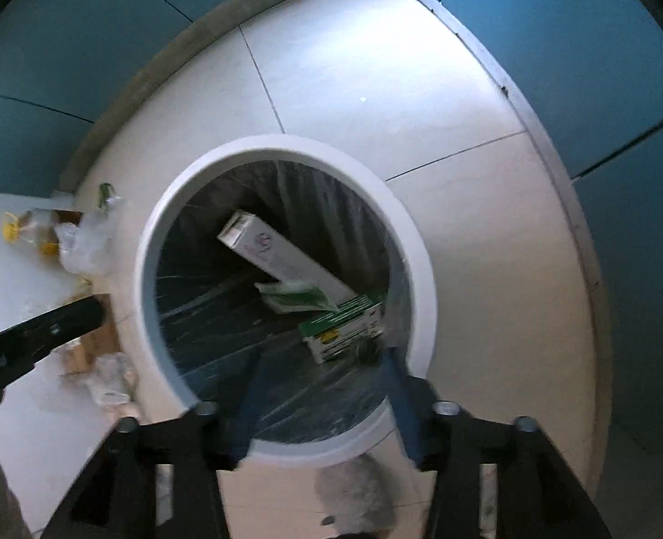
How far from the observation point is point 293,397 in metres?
0.236

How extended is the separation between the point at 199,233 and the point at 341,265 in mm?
140

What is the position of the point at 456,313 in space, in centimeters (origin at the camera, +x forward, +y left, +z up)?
(35.5, -16.7, -5.8)

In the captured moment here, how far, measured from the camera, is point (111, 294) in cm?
59.1

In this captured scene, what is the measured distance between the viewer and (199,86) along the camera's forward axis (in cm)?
49.1

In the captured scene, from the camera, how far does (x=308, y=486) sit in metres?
0.426

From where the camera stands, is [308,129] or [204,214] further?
[308,129]

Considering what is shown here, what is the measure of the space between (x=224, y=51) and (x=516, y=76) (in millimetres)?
581

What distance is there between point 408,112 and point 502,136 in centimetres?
14.3

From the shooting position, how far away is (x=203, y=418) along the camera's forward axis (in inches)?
2.75

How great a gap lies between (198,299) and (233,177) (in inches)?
4.76

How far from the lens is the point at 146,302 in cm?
20.6

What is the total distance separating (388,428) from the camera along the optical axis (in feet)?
0.488

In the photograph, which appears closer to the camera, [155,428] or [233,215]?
[155,428]

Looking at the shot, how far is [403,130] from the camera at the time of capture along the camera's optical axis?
14.59 inches

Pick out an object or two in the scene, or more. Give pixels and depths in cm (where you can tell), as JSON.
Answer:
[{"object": "round white trash bin", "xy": [145, 265], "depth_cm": 20.4}, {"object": "long white carton", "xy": [282, 256], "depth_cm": 24.2}, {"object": "dark green scrap", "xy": [366, 350]}, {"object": "green-and-white packet", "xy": [295, 297], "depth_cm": 28.0}, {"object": "green-and-white box", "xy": [343, 331], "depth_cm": 29.2}]

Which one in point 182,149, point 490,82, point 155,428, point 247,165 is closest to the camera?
point 155,428

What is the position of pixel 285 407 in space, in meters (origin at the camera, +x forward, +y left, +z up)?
(0.221, 0.039, -0.117)
